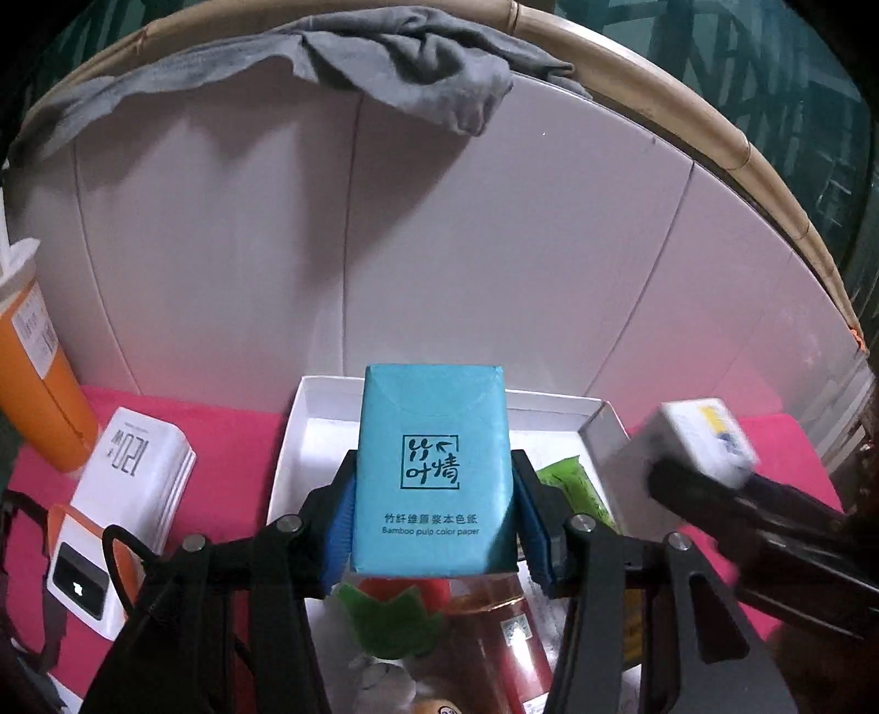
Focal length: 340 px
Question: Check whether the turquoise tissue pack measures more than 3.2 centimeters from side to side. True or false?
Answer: true

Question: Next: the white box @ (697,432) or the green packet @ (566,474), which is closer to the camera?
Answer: the white box

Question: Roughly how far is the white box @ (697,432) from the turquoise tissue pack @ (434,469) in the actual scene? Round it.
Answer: approximately 12 centimeters

